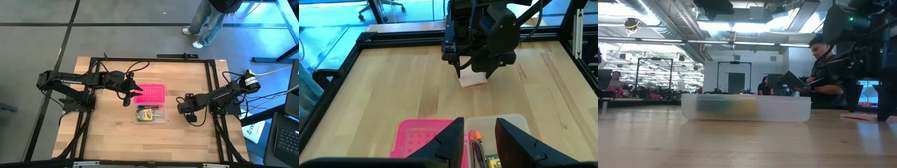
Tool tip moves 30 cm along its heading. Still short of the pens at 478,152 afterwards? Format: JSON
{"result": false}
wrist camera vertical offset from the gripper axis to the pens at 478,152
Answer in centimetres. Format: JSON Count down as positive.
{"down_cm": 17.2}
